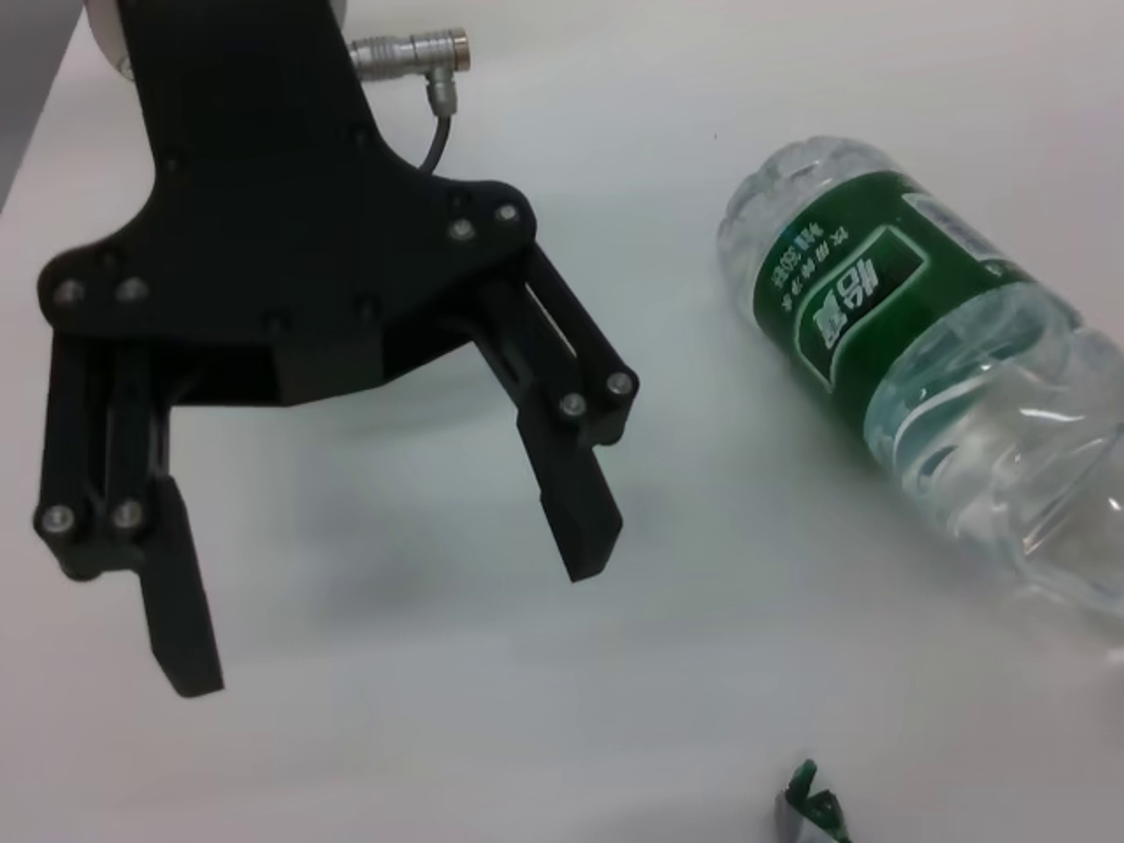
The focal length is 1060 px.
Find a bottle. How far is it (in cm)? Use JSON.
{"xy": [931, 403], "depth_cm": 25.7}
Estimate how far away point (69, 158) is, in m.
0.437
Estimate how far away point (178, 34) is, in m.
0.199
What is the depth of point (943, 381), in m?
0.255
